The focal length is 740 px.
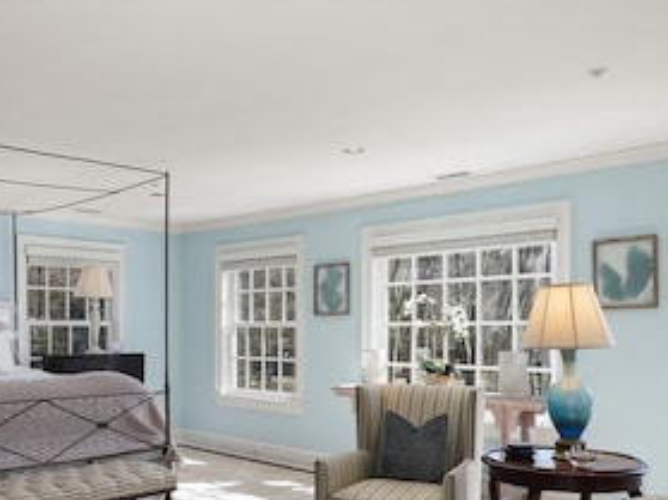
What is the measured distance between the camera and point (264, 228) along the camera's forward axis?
23.2ft

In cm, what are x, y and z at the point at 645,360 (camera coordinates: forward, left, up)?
(490, -188, -70)

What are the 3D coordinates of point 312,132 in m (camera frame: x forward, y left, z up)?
(4.32, 0.15, 0.65)

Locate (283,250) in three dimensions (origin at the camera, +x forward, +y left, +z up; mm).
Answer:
(6885, 489, -11)

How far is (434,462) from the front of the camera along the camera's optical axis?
12.6ft

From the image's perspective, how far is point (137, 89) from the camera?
11.2 ft

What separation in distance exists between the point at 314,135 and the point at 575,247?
1990 millimetres

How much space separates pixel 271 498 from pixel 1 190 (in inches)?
125

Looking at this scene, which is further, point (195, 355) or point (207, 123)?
point (195, 355)

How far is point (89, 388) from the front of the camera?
419 centimetres

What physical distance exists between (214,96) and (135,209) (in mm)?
3381

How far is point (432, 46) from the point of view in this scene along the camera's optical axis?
3.11m

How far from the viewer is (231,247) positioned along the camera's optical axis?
7280 mm

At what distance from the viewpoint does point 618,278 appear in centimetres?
502

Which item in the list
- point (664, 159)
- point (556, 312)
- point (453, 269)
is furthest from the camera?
point (453, 269)

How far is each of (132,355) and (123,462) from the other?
2628 millimetres

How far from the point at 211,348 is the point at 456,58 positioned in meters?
4.85

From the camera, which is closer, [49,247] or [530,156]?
[530,156]

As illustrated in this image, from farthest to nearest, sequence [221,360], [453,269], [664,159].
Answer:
[221,360] > [453,269] > [664,159]

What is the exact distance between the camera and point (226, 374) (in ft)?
24.2

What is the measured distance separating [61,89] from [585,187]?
3429 millimetres

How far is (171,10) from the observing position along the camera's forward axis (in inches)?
103

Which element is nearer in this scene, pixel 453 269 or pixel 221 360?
pixel 453 269
